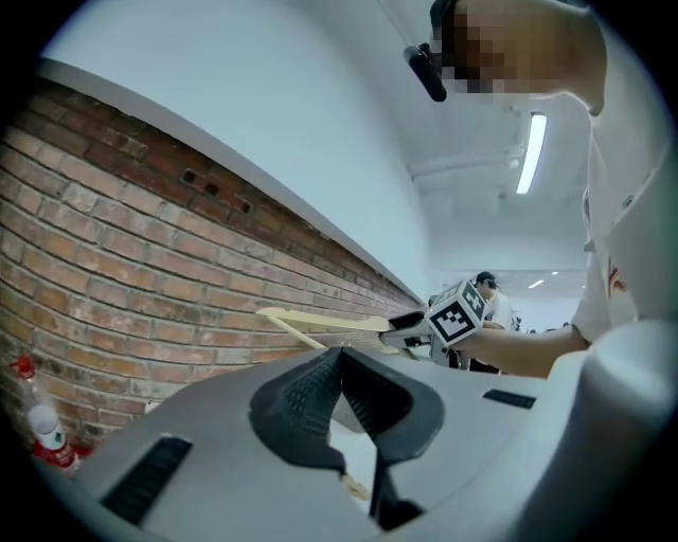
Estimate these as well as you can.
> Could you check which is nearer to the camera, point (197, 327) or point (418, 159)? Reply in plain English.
Point (197, 327), I think.
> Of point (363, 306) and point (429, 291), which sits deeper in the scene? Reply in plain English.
Point (429, 291), by depth.
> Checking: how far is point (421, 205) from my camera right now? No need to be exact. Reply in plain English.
That's 2.2 metres.
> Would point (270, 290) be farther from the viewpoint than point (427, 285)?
No
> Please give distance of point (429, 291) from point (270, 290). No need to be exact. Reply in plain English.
~3.0 metres
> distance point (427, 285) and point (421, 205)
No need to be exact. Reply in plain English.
They're about 1.3 metres apart.
